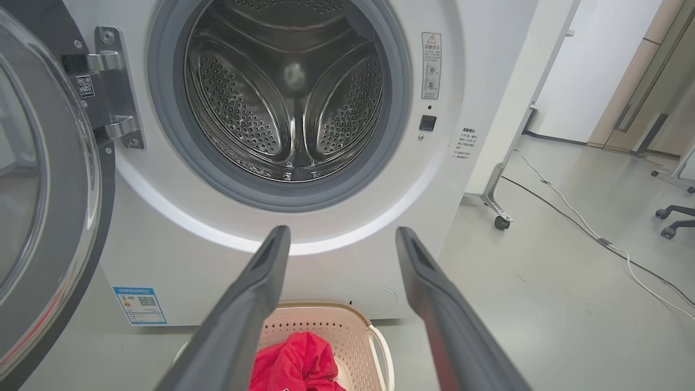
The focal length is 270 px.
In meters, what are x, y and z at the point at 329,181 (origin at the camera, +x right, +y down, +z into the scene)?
(-0.030, -0.045, 0.425)

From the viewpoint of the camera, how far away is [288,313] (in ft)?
1.553

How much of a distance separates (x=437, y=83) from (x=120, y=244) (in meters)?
0.533

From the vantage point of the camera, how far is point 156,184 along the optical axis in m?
0.371

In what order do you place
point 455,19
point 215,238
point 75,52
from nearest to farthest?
1. point 75,52
2. point 455,19
3. point 215,238

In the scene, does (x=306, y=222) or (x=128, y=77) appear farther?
(x=306, y=222)

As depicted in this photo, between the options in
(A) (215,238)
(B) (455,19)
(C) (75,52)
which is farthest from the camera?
(A) (215,238)

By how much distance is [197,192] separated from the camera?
1.298 ft

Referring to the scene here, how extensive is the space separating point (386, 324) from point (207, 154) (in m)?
0.539

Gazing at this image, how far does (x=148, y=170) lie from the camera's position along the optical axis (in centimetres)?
36.0

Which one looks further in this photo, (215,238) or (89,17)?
(215,238)

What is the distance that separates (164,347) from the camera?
48.6 cm

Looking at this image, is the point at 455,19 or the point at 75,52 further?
the point at 455,19

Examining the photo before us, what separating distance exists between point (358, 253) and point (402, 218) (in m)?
0.108

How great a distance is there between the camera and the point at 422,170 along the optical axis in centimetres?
42.3

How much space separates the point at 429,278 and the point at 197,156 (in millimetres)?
392

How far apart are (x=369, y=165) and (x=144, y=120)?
0.311m

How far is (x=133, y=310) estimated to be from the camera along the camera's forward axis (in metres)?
0.469

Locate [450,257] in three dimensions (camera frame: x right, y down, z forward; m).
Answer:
(0.362, 0.173, 0.939)

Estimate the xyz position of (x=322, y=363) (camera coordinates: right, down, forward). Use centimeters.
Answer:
(-4.4, 25.6, 43.5)

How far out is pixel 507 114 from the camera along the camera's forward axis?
3.423ft

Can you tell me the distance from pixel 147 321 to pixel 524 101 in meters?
1.355

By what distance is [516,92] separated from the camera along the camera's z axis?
3.252 feet
